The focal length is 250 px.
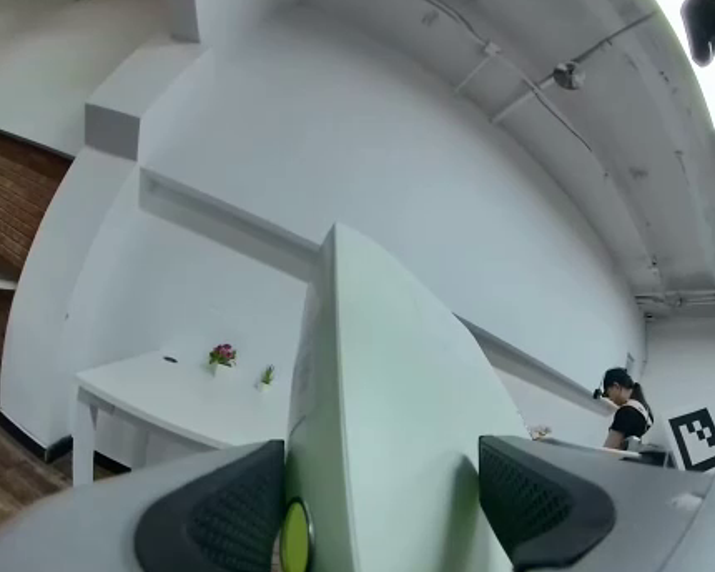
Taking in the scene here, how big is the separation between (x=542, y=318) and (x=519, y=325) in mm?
307

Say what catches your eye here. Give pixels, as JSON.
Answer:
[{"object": "panel", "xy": [394, 481]}]

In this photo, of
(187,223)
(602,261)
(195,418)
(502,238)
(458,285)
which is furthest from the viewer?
(602,261)

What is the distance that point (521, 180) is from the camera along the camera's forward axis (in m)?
1.752

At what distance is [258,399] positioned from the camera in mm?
1084

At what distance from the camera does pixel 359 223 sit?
4.157 ft

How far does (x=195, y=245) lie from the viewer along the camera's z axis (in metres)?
1.187

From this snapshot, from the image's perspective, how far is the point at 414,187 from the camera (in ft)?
4.609

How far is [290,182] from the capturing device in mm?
1194

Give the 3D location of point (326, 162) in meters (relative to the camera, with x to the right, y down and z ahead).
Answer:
(-0.165, -0.643, 1.263)

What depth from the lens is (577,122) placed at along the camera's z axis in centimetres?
131.2

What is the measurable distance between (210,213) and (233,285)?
15.83 inches

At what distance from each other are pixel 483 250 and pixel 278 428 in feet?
5.126

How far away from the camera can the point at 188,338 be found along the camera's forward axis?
110.6 cm

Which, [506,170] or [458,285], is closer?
[458,285]

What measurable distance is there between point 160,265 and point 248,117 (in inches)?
34.08

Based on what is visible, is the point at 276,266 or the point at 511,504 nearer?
the point at 511,504

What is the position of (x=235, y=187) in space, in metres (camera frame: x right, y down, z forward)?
(-0.572, -0.470, 1.118)
